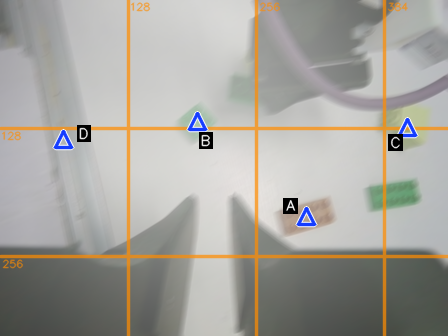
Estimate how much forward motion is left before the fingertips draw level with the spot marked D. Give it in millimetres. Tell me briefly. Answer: 149 mm in the pointing direction.
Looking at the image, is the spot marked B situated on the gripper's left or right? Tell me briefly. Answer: Easy: left.
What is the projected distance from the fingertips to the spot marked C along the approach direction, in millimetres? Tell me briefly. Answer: 176 mm in the pointing direction.
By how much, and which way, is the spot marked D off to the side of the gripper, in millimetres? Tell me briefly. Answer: For the spot marked D: 184 mm to the left.
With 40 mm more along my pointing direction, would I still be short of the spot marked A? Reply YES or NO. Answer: YES
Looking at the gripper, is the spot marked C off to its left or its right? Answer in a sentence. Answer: I'd say right.
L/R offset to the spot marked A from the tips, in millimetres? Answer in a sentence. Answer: I'd say 105 mm to the right.
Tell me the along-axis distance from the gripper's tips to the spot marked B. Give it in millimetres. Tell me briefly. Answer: 165 mm from the fingertips.
